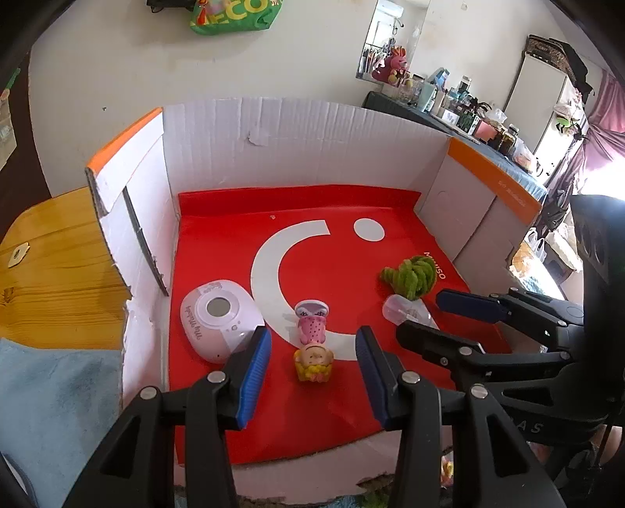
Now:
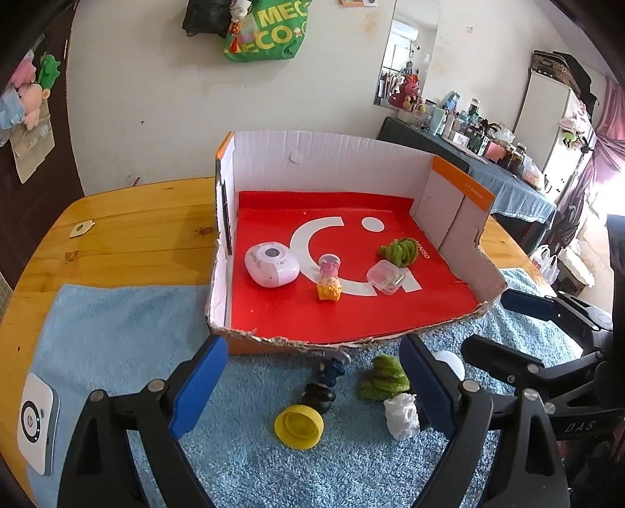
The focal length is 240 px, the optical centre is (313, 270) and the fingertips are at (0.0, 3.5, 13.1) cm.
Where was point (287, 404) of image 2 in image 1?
out of view
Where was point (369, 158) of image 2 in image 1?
[366, 136]
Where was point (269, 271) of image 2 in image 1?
[214, 345]
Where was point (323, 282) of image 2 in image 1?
[303, 355]
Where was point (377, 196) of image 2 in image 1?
[374, 189]
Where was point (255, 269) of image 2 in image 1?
[194, 338]
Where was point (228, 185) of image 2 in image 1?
[143, 197]
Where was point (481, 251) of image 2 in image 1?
[514, 275]
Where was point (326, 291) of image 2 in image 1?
[310, 373]
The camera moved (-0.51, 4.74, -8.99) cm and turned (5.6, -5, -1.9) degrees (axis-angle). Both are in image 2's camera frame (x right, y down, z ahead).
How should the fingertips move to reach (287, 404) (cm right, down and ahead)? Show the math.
Match in image 1: out of view, so can't triangulate
Estimated depth: about 14.9 cm
Right of the camera: about -1.8 cm
Down from the camera: about 9.3 cm
From the fingertips = (right, down, depth) - fingertips = (-1.8, 9.3, 14.9) - (0.0, 3.5, 13.1) = (-1.8, 5.8, 1.8) cm
Between the fingers? no
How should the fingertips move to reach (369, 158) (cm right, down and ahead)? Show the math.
Match in image 1: (366, 136)
Lens distortion: significant, but it mostly cancels in the depth
With the camera's turn undone = (366, 136) rotated by (-5.6, 5, 1.9) degrees = (389, 165)
Shift in x = 389 - 369 = 20 px
Pixels from centre = 389 - 313 = 76 px
Depth = (focal length * move right - pixels from centre * move ahead) / shift = (240 * (-0.51) - 76 * (-8.99)) / 20 = (-122.4 - (-683.24)) / 20 = 560.84 / 20 = 28.0 cm
Right of the camera: about 7.3 cm
Down from the camera: about -14.4 cm
From the fingertips = (right, down, depth) - fingertips = (7.3, -14.4, 28.0) - (0.0, 3.5, 13.1) = (7.3, -17.9, 14.9) cm
Between the fingers? no
